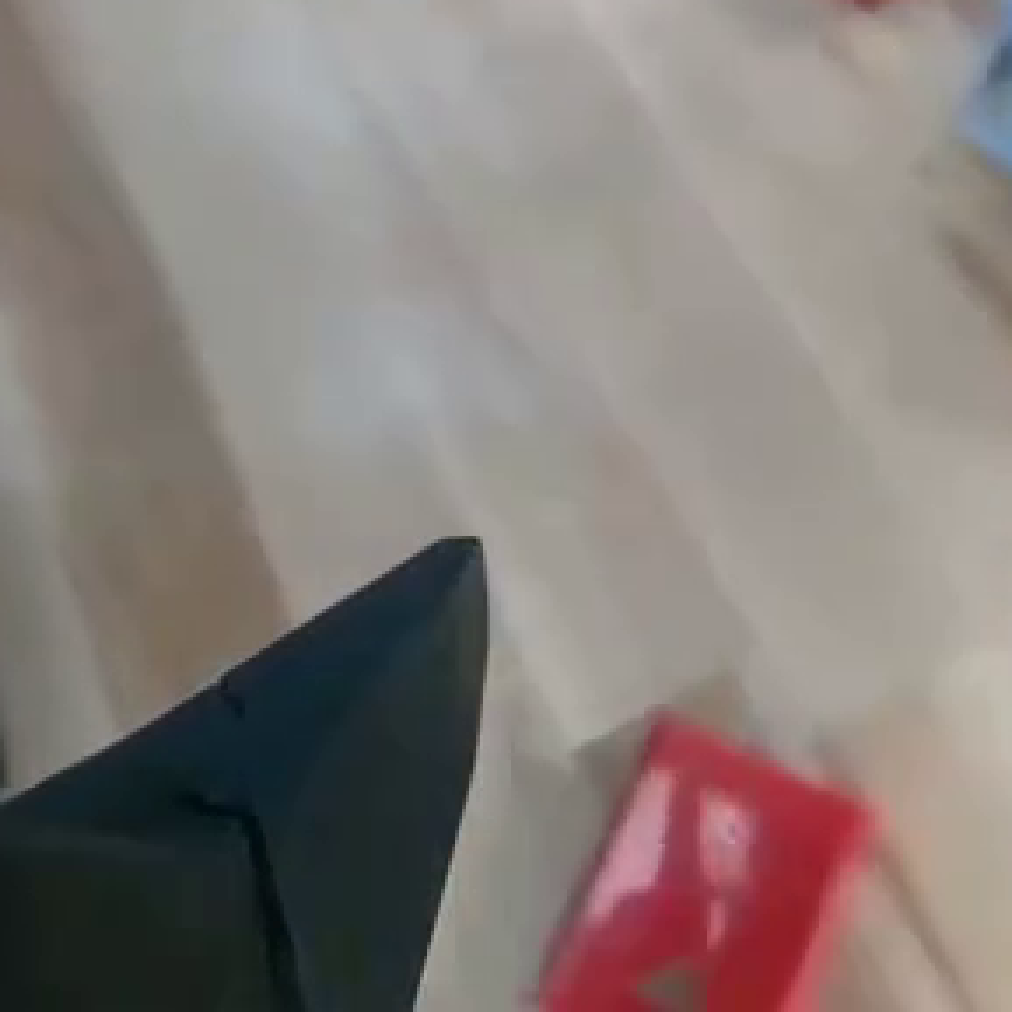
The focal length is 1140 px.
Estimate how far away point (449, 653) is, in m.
0.090
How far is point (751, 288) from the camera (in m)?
0.277
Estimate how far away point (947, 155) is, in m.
0.288
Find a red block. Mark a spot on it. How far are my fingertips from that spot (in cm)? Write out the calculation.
Where the fingertips would meet: at (784, 575), depth ≈ 10.9 cm
Red block: at (695, 870), depth ≈ 19.7 cm
Ahead = object depth − fingertip depth = 19.7 − 10.9 = 8.8 cm
Right of the fingertips ≈ -0.7 cm
Down from the fingertips ≈ 6.6 cm
Distance = √(ahead² + right² + down²) = √(8.8² + (-0.7)² + 6.6²) = 11.0 cm
